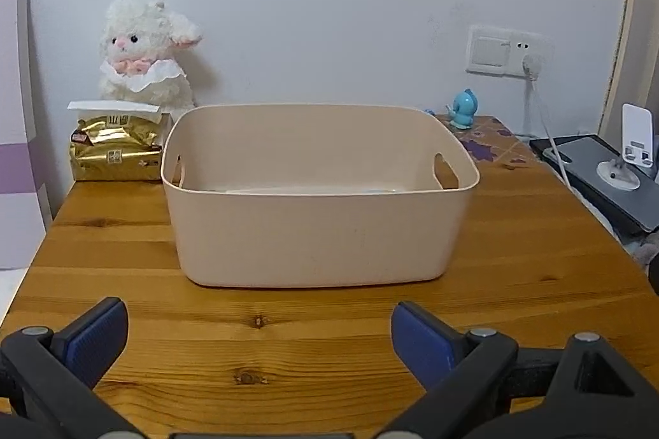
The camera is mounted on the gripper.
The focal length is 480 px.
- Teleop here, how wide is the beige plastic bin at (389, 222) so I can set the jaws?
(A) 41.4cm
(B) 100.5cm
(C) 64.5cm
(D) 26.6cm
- (D)
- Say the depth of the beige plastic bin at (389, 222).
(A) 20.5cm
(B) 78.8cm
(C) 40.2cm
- (C)
